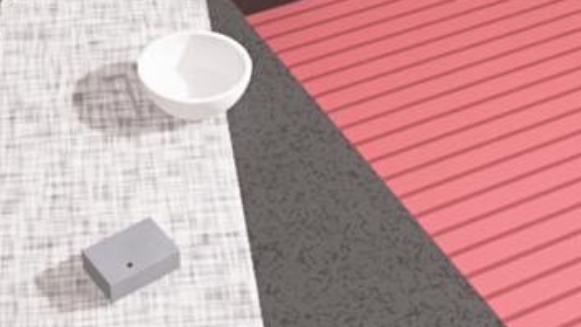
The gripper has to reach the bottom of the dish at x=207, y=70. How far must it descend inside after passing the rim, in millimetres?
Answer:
33
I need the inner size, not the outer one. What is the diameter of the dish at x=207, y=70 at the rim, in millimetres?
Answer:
100
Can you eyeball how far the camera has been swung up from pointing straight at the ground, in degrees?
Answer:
46
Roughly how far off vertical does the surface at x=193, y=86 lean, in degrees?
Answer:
90
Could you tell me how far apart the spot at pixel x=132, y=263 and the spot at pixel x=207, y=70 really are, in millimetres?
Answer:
279
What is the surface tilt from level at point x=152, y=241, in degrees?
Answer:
0
